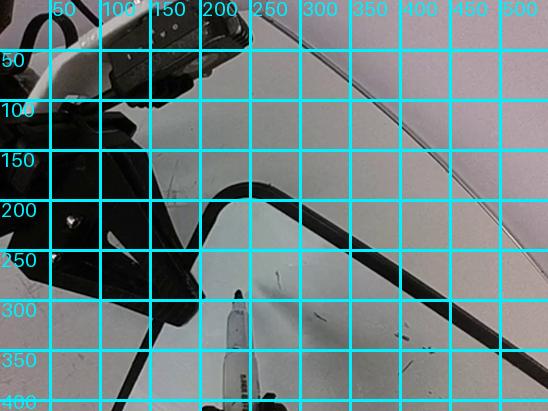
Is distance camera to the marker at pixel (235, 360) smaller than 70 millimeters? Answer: no
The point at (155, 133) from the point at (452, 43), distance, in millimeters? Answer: 424 millimeters
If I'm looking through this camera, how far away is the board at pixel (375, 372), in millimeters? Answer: 144 millimeters
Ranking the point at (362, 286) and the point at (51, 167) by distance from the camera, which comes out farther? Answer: the point at (362, 286)
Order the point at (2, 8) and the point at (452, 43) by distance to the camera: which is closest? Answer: the point at (2, 8)
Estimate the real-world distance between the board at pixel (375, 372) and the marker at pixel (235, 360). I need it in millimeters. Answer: 69 millimeters
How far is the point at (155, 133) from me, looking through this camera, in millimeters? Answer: 434 millimeters
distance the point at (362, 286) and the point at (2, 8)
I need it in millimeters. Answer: 195 millimeters
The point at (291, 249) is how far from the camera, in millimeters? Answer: 154 millimeters
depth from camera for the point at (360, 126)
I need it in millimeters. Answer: 542 millimeters
